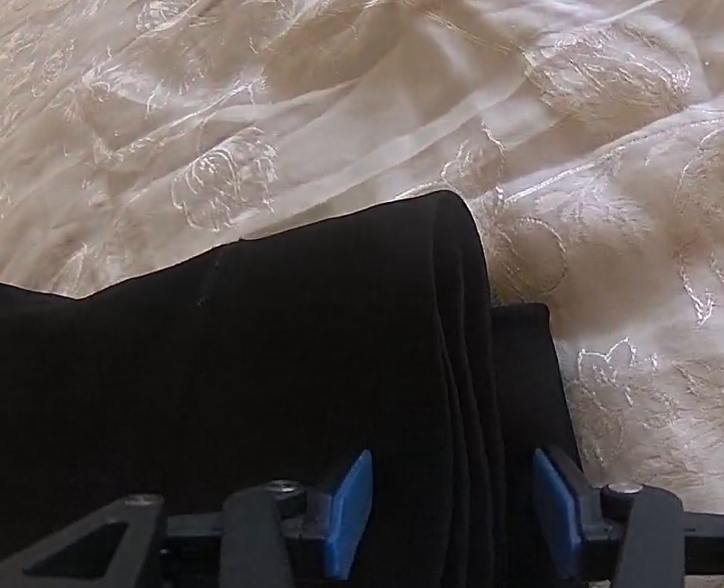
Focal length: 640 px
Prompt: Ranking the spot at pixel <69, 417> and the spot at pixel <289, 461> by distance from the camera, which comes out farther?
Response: The spot at pixel <69, 417>.

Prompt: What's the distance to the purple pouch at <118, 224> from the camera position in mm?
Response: Not in view.

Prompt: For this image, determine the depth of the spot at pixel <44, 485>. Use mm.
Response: About 186 millimetres.

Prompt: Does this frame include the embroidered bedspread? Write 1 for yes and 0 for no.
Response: 1

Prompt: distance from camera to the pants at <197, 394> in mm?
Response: About 171 millimetres.

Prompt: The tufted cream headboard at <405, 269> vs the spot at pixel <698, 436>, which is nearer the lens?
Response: Not in the image.

